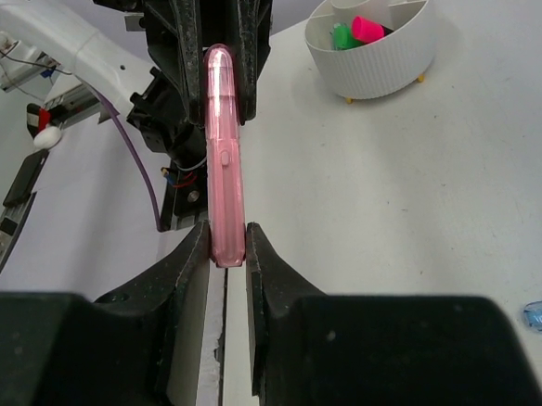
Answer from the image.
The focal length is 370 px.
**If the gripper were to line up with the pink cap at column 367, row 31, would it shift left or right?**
Right, that's it.

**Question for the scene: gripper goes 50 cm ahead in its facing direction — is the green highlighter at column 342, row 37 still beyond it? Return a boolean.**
False

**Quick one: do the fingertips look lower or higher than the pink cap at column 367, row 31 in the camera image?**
In the camera image, the fingertips appear lower than the pink cap at column 367, row 31.

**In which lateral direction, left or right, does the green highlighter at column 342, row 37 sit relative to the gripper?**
It's right for the green highlighter at column 342, row 37.

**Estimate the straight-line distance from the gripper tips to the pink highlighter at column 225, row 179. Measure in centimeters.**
I estimate 2.6 cm.

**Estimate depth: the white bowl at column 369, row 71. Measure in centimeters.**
It's about 41.2 cm away.

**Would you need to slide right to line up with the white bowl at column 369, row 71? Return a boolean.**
True

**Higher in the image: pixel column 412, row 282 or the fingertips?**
In the image, the fingertips appear higher than pixel column 412, row 282.

